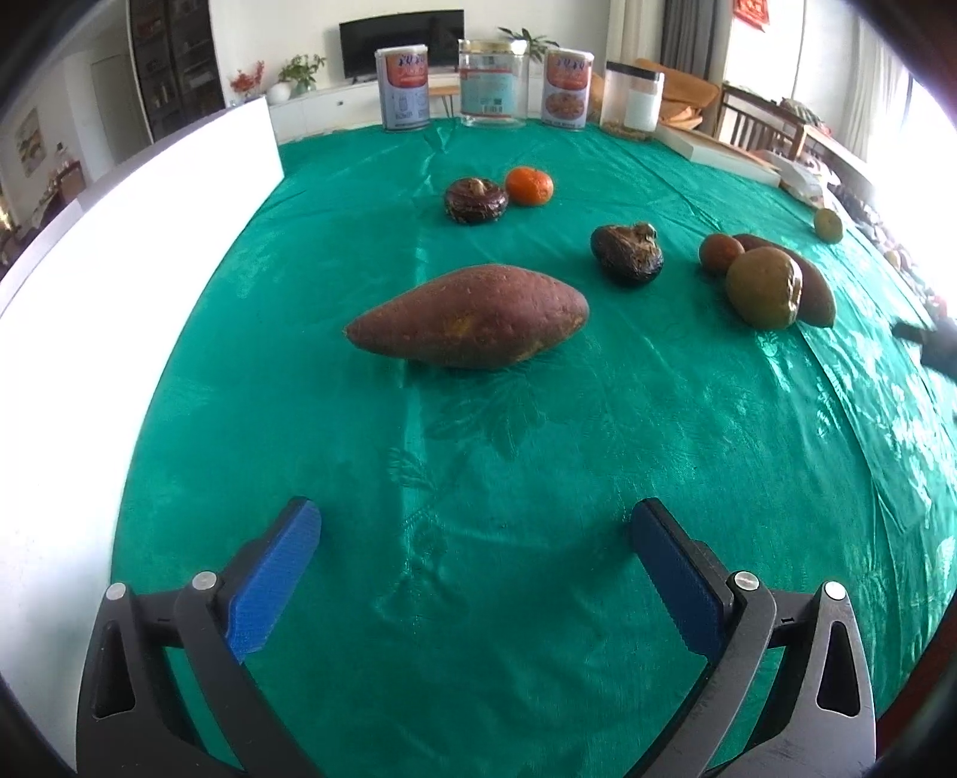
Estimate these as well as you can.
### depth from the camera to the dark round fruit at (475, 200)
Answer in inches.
About 8.0 in

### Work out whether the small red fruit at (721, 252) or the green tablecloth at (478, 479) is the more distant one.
The small red fruit

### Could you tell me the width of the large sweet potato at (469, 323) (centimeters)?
About 3.6 cm

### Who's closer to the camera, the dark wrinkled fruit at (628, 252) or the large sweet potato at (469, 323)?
The large sweet potato

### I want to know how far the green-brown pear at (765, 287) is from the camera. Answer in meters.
About 0.142 m

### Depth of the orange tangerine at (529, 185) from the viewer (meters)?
About 0.219 m

